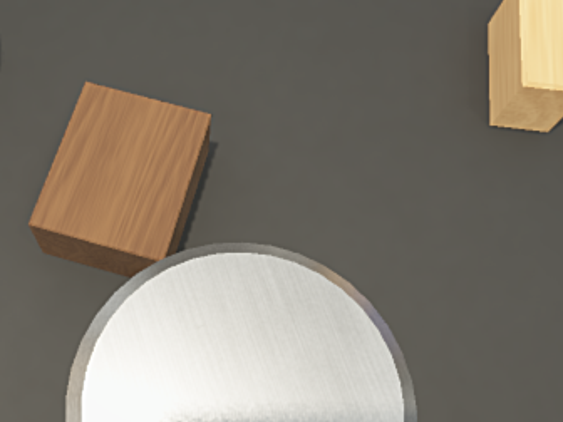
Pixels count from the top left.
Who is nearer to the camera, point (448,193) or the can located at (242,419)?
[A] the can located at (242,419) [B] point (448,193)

A

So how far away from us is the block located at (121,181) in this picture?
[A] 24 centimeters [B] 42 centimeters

A

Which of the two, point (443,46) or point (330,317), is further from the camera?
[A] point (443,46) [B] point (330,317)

A

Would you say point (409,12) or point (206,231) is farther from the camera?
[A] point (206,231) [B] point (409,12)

B

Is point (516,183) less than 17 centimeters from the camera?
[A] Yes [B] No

B

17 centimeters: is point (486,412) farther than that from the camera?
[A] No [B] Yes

B

